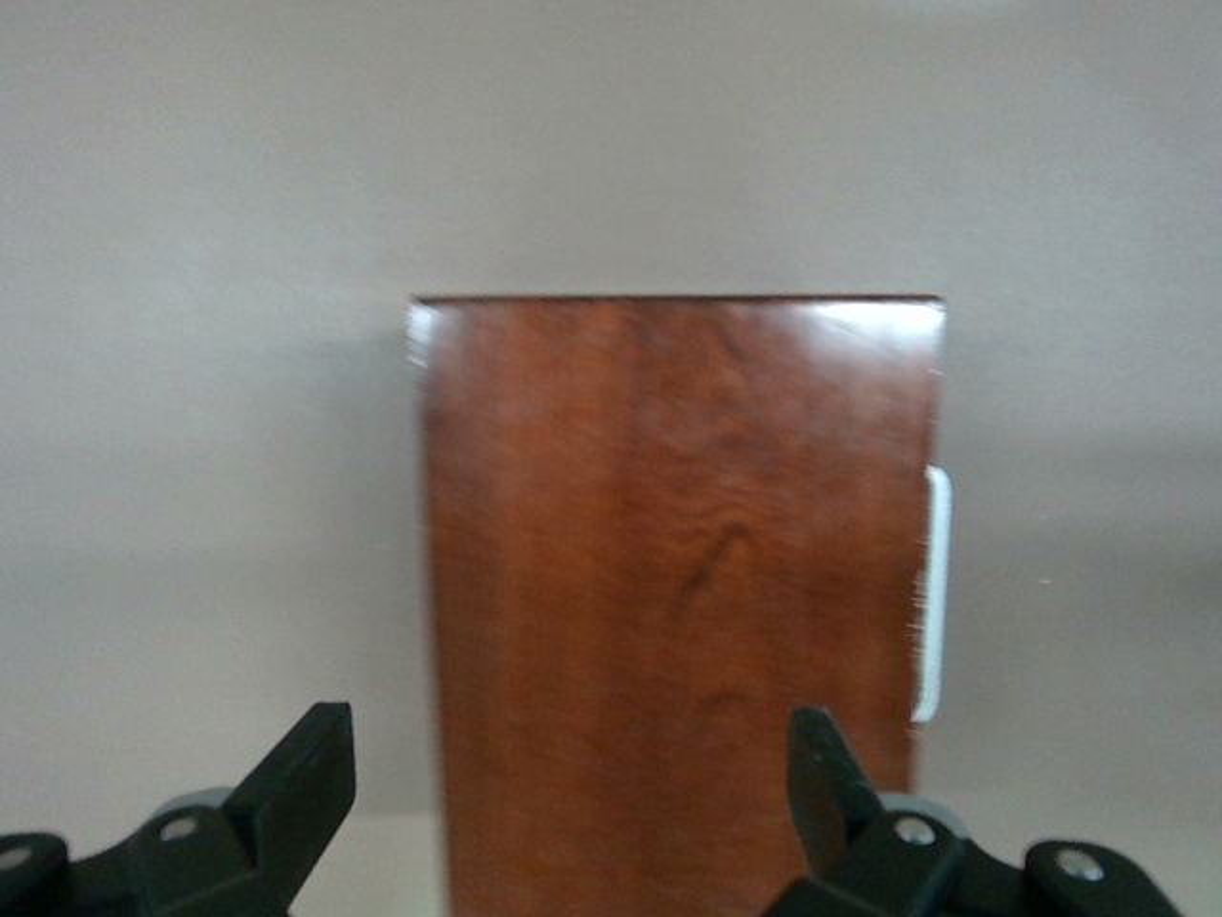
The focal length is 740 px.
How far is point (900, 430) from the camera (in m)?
0.368
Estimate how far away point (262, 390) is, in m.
0.560
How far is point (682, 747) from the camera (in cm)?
38.9
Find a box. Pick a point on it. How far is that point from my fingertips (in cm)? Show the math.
Where the fingertips would meet: pixel (570, 746), depth ≈ 16.4 cm
Box: pixel (669, 574), depth ≈ 37.5 cm
Ahead = object depth - fingertip depth = 37.5 - 16.4 = 21.1 cm
Right of the fingertips ≈ 3.7 cm
Down from the fingertips ≈ -0.8 cm
Total distance = sqrt(ahead^2 + right^2 + down^2) = sqrt(21.1^2 + 3.7^2 + (-0.8)^2) = 21.4 cm
